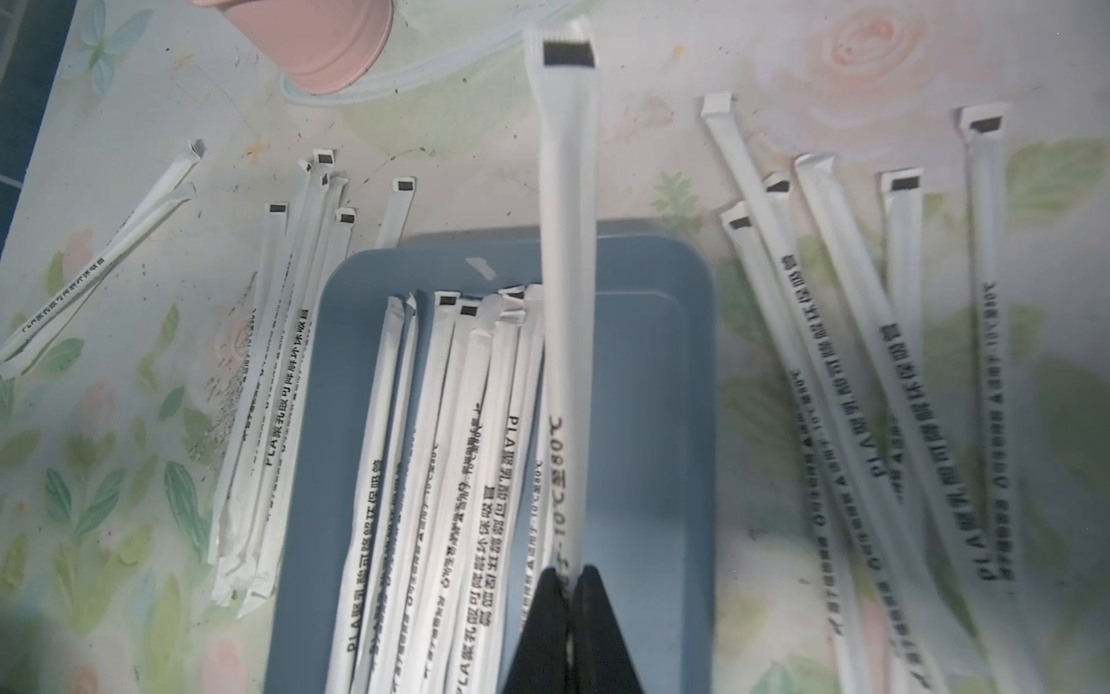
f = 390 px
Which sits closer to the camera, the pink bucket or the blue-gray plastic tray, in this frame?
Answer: the blue-gray plastic tray
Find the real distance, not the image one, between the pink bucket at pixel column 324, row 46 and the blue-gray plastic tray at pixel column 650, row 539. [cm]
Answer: 33.6 cm
